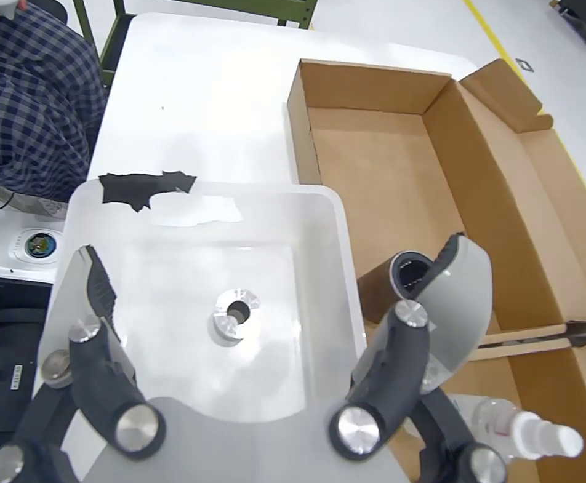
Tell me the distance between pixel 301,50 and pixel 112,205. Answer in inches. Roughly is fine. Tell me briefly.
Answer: The vector from pixel 301,50 to pixel 112,205 has a length of 15 inches.
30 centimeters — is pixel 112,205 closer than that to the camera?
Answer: yes
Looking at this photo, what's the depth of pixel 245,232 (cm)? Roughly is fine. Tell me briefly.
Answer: From where the picture was taken, pixel 245,232 is about 28 centimeters away.
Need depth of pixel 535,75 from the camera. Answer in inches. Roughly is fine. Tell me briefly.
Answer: Along the camera's viewing axis, pixel 535,75 is 67 inches out.
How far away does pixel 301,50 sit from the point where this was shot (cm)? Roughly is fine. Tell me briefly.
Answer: Along the camera's viewing axis, pixel 301,50 is 44 centimeters out.
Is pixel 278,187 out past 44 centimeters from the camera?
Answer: no
